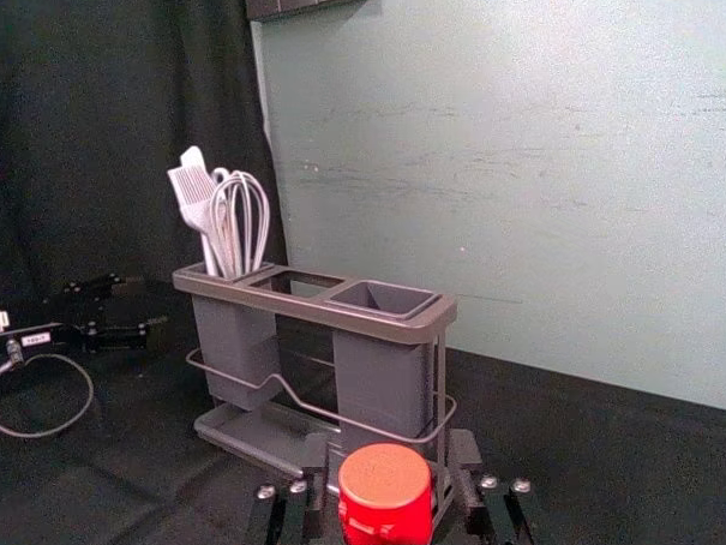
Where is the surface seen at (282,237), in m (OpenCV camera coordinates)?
(-0.178, -0.078, 1.045)

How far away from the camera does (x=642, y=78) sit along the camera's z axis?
63.6 cm

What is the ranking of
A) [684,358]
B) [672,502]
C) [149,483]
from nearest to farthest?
1. [672,502]
2. [149,483]
3. [684,358]

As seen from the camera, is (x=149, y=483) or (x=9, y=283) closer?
(x=149, y=483)

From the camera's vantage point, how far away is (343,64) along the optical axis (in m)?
0.86

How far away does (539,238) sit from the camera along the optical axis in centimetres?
77.3

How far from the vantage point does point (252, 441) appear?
1.392ft

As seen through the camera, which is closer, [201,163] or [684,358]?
[201,163]

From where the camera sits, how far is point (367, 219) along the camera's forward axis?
93.8 cm

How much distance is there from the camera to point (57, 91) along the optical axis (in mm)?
755

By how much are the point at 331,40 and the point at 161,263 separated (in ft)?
1.77

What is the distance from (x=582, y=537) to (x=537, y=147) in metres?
0.57

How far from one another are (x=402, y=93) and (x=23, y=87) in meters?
0.60

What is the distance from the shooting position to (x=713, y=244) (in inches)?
25.59

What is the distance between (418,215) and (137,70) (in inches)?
22.14

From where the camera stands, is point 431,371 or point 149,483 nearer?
point 431,371

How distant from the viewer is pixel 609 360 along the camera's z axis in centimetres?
77.4

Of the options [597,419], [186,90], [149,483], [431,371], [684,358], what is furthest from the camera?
[186,90]

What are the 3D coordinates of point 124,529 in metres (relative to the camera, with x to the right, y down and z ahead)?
(-0.179, 0.193, 0.346)

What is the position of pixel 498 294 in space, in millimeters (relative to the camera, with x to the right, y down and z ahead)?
(240, 40, 841)

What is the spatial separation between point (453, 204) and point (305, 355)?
40.5cm

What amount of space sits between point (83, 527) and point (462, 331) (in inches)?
27.05

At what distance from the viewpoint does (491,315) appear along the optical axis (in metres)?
0.86
